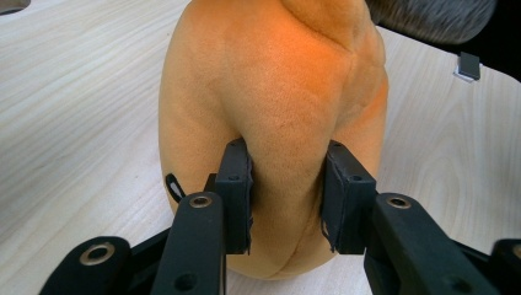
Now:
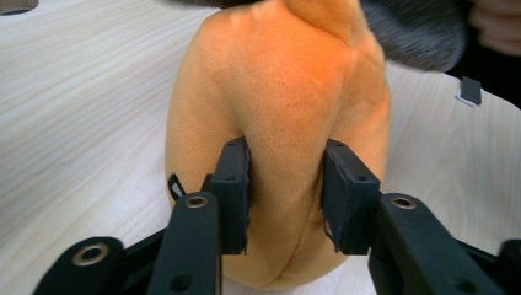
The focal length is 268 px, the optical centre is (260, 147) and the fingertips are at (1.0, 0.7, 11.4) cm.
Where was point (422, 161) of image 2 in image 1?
[418, 139]
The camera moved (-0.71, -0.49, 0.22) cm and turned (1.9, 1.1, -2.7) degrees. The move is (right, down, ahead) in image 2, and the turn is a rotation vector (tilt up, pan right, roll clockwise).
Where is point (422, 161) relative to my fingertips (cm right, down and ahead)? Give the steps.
Same point in image 1: (418, 139)
Lens distortion: small, but the parallax is too slight for a reliable depth
Depth by eye ≈ 22.5 cm
Right of the camera = (x - centre x) * depth / focal length = (422 - 260) * 22.5 / 268 = 13.6 cm
Down from the camera = (y - centre y) * depth / focal length = (161 - 147) * 22.5 / 268 = 1.2 cm
Offset = (right, down, depth) - fingertips = (13.6, 1.2, 22.5) - (1.0, 0.7, 11.4) = (12.6, 0.5, 11.1) cm
Is that point where the fingertips would close? no
